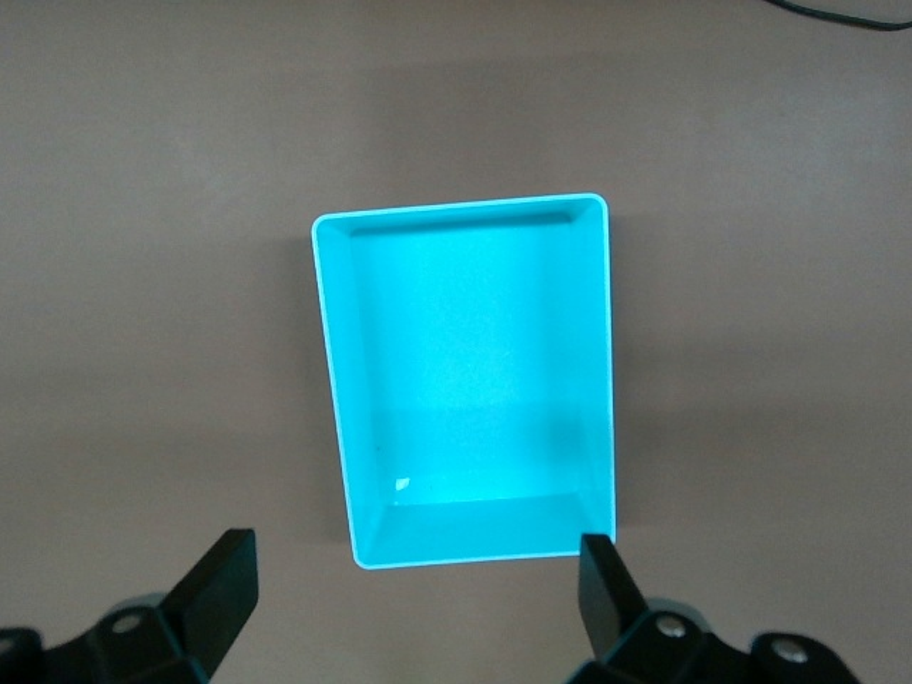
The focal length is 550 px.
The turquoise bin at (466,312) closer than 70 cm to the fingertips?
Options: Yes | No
Yes
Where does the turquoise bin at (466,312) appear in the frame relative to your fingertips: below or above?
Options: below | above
above
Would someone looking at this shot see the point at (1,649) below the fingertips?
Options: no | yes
yes
